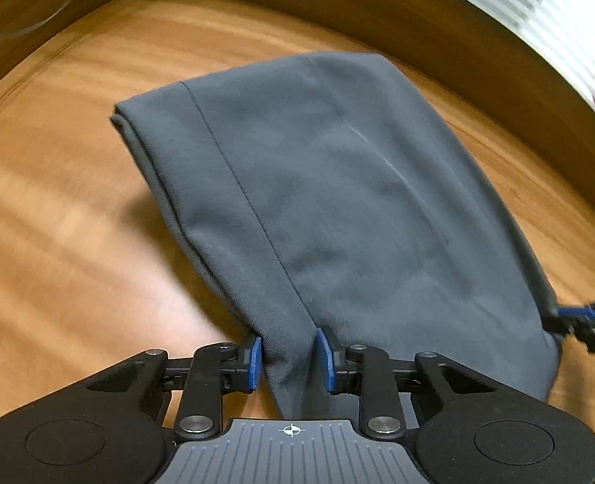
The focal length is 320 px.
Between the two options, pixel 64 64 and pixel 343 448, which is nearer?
pixel 343 448

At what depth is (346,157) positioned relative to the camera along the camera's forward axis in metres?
0.19

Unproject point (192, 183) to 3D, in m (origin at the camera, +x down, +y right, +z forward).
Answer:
(-0.026, -0.047, 0.137)

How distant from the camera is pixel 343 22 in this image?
1.125 ft

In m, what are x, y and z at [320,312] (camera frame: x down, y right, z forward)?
(0.032, 0.011, 0.145)

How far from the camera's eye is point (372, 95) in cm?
21.3

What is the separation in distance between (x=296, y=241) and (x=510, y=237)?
19.1 cm

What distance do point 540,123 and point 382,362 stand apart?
45.6 cm

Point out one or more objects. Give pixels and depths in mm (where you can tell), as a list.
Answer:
- wooden table (60, 235): 156 mm
- ribbed glass wall (552, 21)
- folded dark grey garment (360, 196): 178 mm

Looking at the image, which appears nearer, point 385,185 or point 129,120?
point 129,120

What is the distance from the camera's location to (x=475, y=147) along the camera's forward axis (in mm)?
308

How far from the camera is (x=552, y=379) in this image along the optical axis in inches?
7.14

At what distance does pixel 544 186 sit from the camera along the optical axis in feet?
1.08

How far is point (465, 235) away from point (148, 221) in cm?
21.2

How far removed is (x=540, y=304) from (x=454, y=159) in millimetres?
144

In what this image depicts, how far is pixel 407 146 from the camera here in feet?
0.70

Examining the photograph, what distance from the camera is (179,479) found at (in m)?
0.04
